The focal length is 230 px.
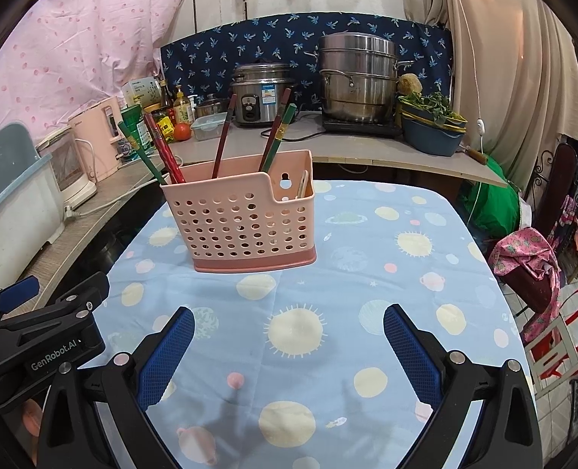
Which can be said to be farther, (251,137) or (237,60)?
(237,60)

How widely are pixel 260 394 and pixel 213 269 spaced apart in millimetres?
194

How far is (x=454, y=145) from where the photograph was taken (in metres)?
0.58

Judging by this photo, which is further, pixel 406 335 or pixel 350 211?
pixel 350 211

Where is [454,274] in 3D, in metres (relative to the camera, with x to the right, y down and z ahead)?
(0.250, 0.058, 0.287)

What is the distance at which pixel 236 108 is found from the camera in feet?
2.64

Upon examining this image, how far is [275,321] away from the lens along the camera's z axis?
26.4 cm

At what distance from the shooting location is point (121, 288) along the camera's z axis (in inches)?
12.22

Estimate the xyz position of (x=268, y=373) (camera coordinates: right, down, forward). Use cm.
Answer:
(-2.2, 14.5, 21.4)

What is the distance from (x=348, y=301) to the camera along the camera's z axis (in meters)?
0.28

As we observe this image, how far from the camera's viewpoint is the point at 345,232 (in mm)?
382

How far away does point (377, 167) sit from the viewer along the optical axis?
0.63m

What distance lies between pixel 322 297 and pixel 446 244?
0.24 metres

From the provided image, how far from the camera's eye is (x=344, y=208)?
1.434 ft

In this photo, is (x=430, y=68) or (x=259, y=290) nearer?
(x=259, y=290)

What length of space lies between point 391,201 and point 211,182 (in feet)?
1.18

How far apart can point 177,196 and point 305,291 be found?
198 millimetres

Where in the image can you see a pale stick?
[302, 184]
